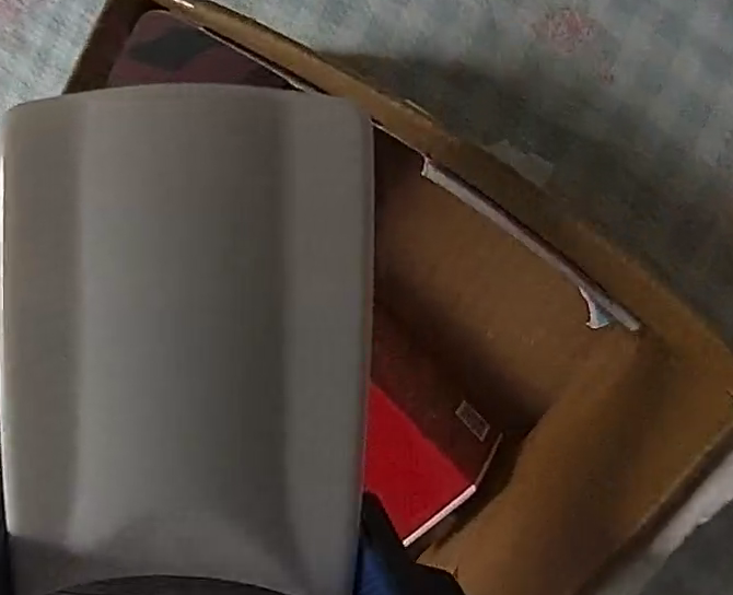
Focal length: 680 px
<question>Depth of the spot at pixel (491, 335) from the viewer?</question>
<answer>In this image, the depth of the spot at pixel (491, 335) is roughly 0.218 m.</answer>
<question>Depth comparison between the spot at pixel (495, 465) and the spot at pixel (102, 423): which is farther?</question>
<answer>Given the spot at pixel (495, 465) and the spot at pixel (102, 423), the farther one from the lens is the spot at pixel (495, 465).</answer>
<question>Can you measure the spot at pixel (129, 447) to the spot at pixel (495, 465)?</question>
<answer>From the spot at pixel (129, 447) to the spot at pixel (495, 465) it is 0.150 m.</answer>
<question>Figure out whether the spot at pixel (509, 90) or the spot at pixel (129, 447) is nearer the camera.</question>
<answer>Comparing the spot at pixel (129, 447) and the spot at pixel (509, 90), the smaller distance from the camera belongs to the spot at pixel (129, 447).</answer>
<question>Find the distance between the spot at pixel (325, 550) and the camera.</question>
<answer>Relative to the camera, the spot at pixel (325, 550) sits at a depth of 0.098 m.</answer>
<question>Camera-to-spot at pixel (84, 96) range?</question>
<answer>From the viewpoint of this photo, the spot at pixel (84, 96) is 0.087 m away.</answer>
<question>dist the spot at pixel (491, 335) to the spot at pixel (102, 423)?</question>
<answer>The direct distance between the spot at pixel (491, 335) and the spot at pixel (102, 423) works out to 0.151 m.</answer>
